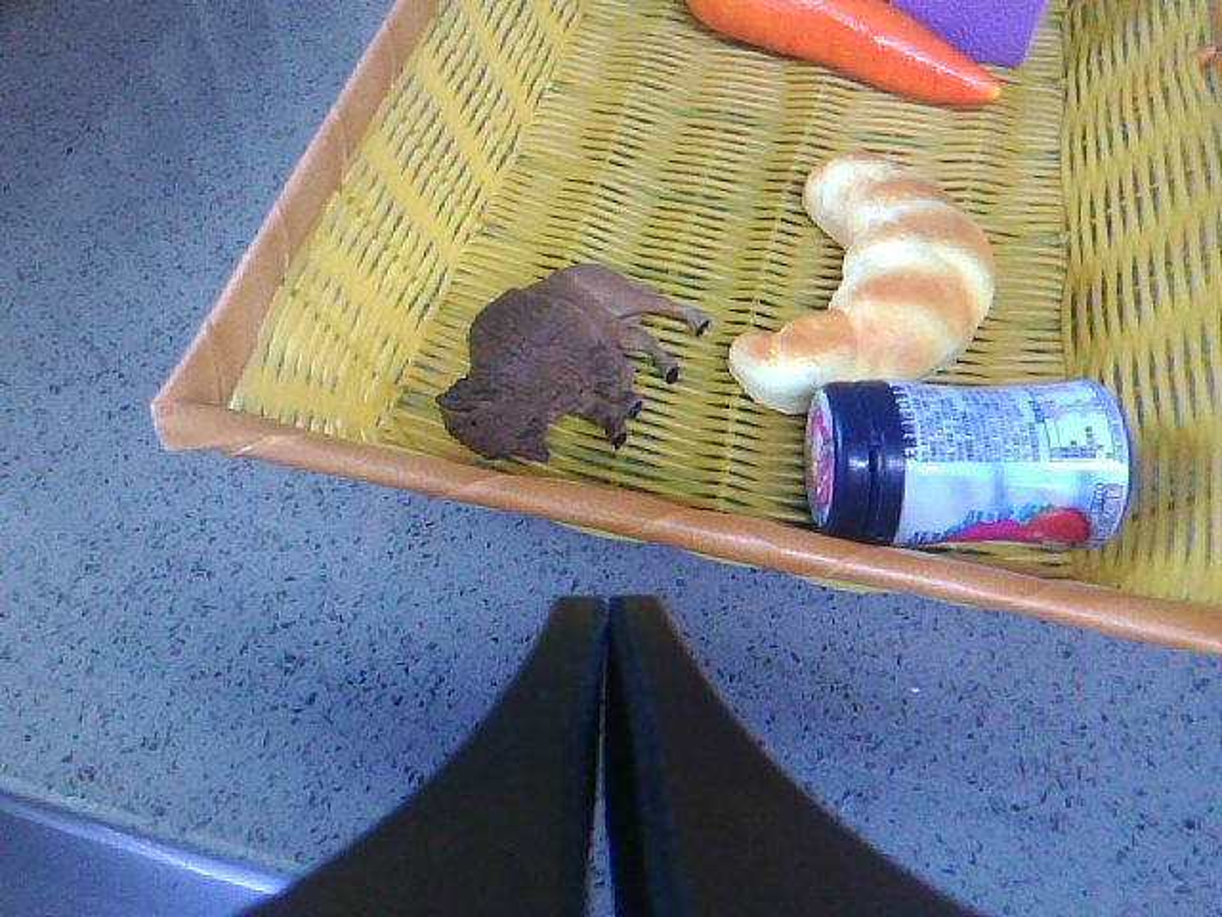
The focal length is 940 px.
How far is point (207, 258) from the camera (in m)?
0.352
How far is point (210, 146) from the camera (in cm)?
37.9
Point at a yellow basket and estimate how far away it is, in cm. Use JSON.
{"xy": [506, 142], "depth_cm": 36.6}
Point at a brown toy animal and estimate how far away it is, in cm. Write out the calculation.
Position in the image: (548, 342)
Edges: (474, 323), (639, 409)
Size in the image = √((639 − 474)² + (409 − 323)²) = 186 px
Actual size ≈ 5.9 cm
Distance = focal length × actual size / size in the image = 940 × 5.9 / 186 = 29.8 cm
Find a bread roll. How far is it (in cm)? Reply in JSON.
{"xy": [909, 304], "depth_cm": 29.4}
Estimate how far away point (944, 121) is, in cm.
38.7
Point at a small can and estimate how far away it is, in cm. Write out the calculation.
Position in the image: (913, 463)
Edges: (969, 386), (969, 539)
Size in the image = 539 − 386 = 153 px
Actual size ≈ 4.3 cm
Distance = focal length × actual size / size in the image = 940 × 4.3 / 153 = 26.4 cm
